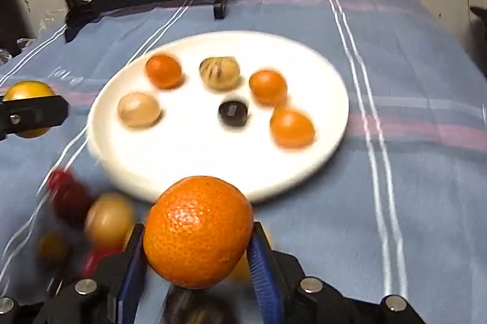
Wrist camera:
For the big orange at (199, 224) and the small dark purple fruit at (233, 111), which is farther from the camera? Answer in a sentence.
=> Between the small dark purple fruit at (233, 111) and the big orange at (199, 224), the one that lies farther from the camera is the small dark purple fruit.
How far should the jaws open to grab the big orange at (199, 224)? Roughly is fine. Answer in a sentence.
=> The width of the big orange at (199, 224) is 0.04 m.
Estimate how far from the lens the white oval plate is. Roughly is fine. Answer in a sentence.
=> The white oval plate is at a depth of 0.27 m.
